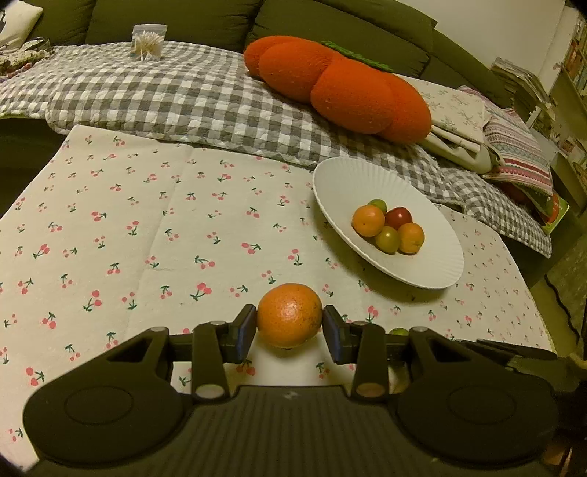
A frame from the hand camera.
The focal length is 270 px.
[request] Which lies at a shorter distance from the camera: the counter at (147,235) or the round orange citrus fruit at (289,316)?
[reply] The round orange citrus fruit.
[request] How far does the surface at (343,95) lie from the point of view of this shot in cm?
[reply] 32.3 centimeters.
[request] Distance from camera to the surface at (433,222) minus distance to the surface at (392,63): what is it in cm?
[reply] -35.5 centimeters.
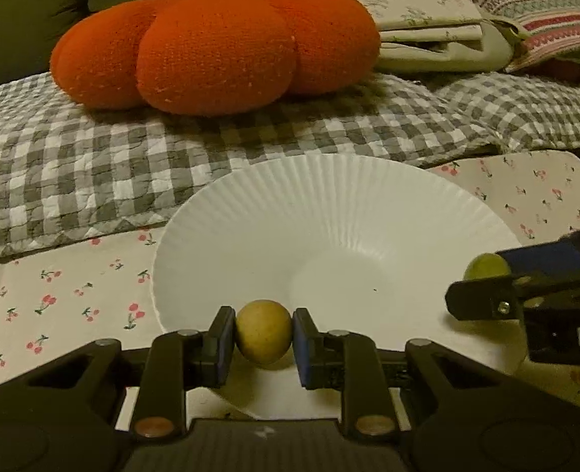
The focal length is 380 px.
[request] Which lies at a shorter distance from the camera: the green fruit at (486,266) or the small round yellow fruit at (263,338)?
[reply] The small round yellow fruit.
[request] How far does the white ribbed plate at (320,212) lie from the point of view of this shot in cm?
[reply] 25.6 centimeters.
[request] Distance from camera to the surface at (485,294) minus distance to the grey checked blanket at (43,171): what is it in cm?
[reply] -10.9 centimeters.
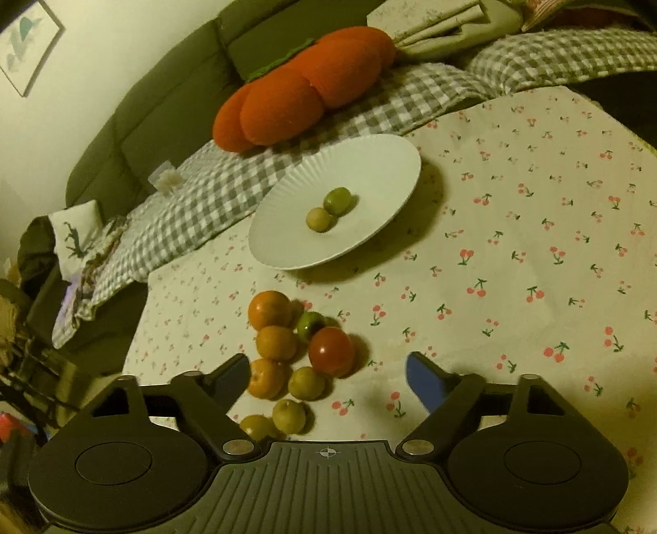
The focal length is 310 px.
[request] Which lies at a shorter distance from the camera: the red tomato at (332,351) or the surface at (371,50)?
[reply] The red tomato at (332,351).
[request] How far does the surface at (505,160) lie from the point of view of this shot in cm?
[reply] 26.0 centimeters.
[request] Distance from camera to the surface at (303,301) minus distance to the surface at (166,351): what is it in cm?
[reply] -8.6 centimeters.
